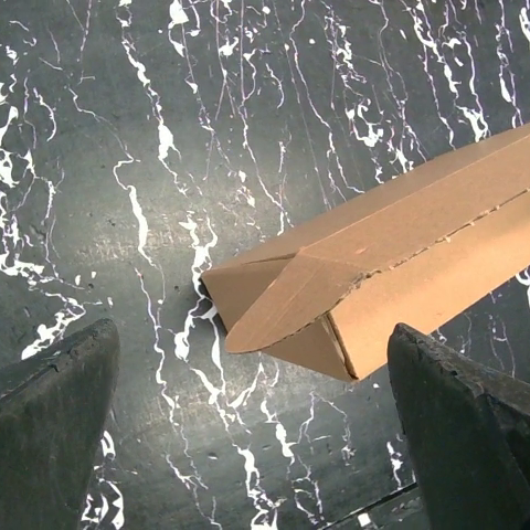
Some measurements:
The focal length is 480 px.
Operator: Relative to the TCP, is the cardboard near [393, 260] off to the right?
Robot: yes
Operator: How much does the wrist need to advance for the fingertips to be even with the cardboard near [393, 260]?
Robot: 31 mm
